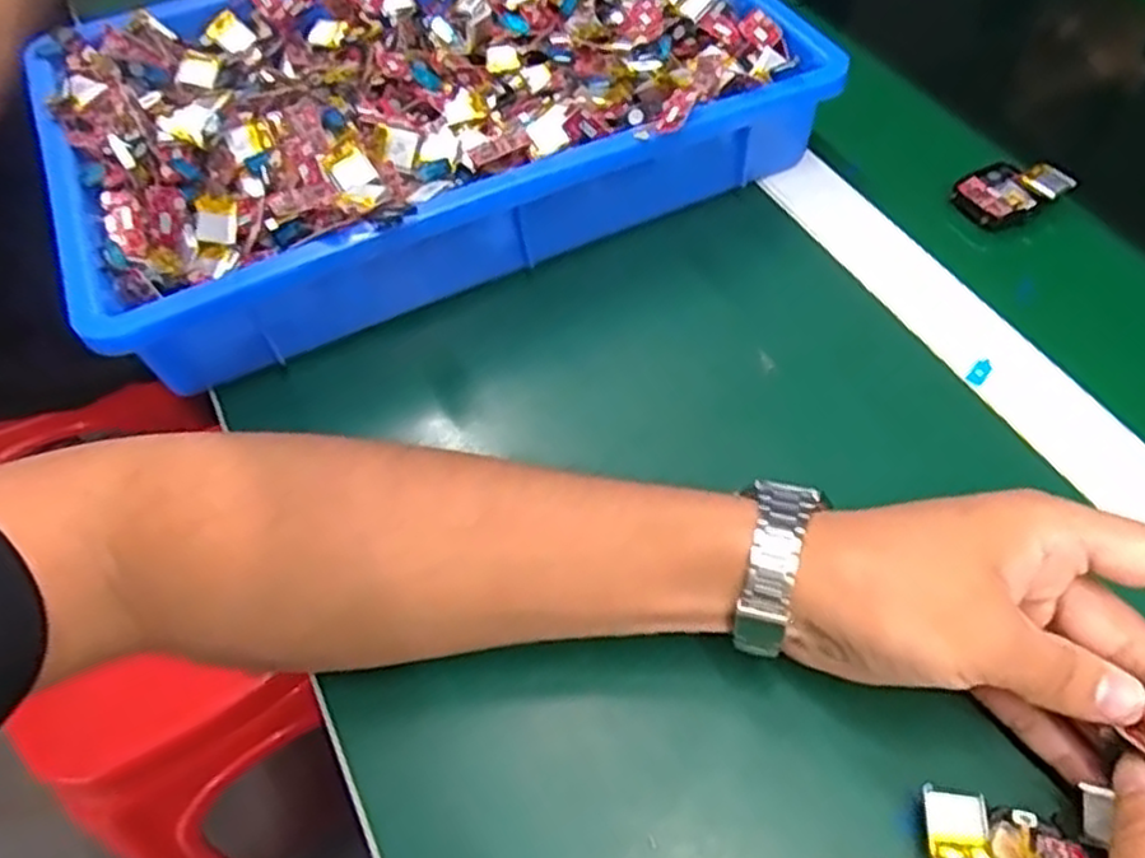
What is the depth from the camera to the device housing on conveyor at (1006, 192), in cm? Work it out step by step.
Opposite edges: (961, 213), (1056, 165)
True span across the line of sight ≈ 5.7 cm
Span in pixels = √((1056 - 961)² + (213 - 165)²) = 106 px
Focal length ≈ 860 px
Depth = focal length × true span / span in pixels = 860 × 5.7 / 106 = 46.2 cm
